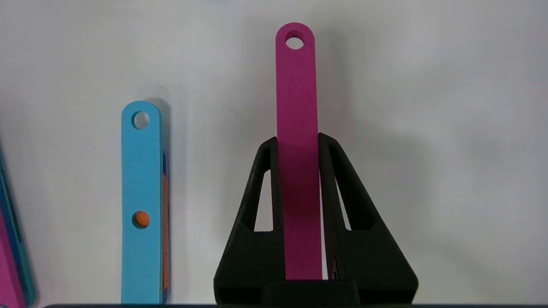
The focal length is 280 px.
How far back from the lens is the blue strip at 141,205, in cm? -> roughly 13.9 centimeters
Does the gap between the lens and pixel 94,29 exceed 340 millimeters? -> no
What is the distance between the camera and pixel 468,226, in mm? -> roughly 142 millimeters
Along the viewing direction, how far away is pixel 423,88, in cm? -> roughly 14.3 centimeters
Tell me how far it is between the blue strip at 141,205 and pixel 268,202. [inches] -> roughly 2.5 inches
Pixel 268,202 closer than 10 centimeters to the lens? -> no
